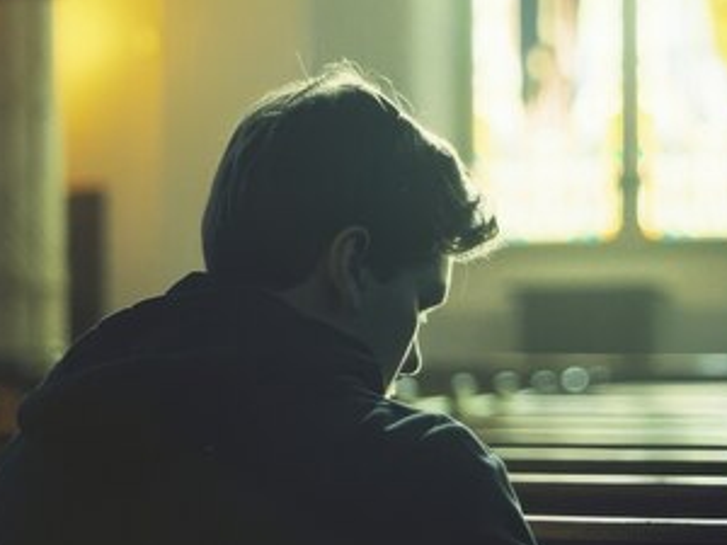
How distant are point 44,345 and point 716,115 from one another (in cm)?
457

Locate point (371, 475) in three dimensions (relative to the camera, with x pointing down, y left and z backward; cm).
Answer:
(17, -1, -156)

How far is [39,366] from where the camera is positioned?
7.73 meters

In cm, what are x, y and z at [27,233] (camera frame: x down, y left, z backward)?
(-16, 139, -786)

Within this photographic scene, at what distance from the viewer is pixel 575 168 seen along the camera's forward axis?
11043 mm

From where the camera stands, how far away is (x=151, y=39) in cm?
1146

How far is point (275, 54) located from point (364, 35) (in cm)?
58

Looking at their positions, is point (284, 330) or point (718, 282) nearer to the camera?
point (284, 330)

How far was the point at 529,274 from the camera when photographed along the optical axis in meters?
10.9

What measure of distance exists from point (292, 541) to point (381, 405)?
0.14 m

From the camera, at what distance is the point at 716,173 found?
35.3 feet

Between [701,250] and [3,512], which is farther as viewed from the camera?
[701,250]

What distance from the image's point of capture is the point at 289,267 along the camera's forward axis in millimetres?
1712

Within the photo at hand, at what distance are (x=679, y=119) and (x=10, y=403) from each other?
537 cm

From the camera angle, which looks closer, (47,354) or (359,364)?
(359,364)

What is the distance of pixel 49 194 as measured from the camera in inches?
311

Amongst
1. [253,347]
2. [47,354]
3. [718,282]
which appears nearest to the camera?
[253,347]

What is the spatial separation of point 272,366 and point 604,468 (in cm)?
190

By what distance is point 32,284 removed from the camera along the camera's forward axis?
7923mm

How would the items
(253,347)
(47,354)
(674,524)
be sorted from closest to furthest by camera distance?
(253,347) → (674,524) → (47,354)

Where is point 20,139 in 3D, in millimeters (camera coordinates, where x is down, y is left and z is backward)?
(-549, 1413, -7813)

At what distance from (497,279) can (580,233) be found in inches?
21.7

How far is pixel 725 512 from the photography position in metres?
2.88
